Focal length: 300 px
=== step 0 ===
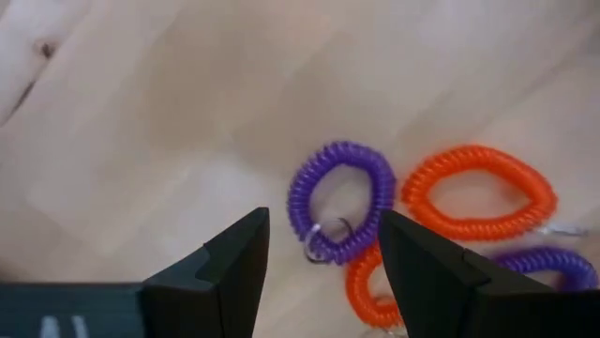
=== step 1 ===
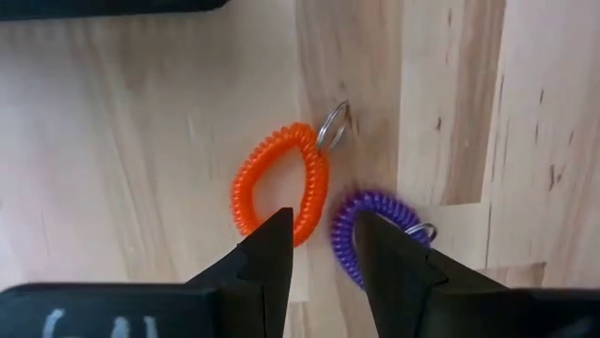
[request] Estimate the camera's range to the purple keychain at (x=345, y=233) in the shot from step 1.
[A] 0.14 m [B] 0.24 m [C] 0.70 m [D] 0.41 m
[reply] A
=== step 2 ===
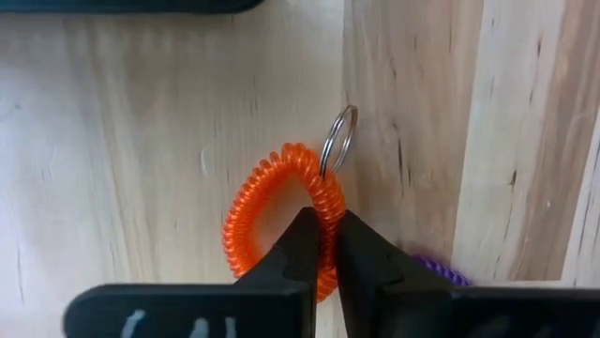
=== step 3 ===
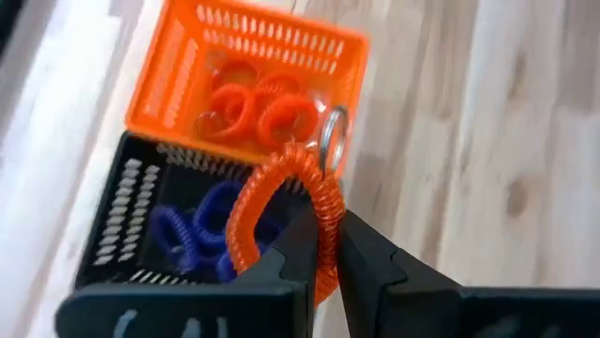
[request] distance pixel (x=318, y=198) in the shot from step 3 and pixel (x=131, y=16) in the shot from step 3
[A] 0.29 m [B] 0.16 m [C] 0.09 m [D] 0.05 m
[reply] A
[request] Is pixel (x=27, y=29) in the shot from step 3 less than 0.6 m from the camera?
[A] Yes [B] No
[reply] A
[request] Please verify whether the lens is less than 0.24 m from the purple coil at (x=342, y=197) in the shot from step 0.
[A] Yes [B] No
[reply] A
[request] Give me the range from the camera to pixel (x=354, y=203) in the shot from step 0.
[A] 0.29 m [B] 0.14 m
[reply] B
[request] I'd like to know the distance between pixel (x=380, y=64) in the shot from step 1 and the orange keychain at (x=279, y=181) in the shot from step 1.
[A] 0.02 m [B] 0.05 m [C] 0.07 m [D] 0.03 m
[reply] C
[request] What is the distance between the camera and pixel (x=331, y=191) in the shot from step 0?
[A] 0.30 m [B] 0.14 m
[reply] B
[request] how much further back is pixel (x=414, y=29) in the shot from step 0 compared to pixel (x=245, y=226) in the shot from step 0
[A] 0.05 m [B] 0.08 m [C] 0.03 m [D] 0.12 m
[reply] C
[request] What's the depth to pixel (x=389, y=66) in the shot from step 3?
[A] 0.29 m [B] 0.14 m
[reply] A
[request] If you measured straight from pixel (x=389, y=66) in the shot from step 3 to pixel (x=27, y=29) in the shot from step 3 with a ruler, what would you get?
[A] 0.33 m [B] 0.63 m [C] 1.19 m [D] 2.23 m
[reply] A
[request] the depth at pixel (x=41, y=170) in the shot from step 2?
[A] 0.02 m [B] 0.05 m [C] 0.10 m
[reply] C
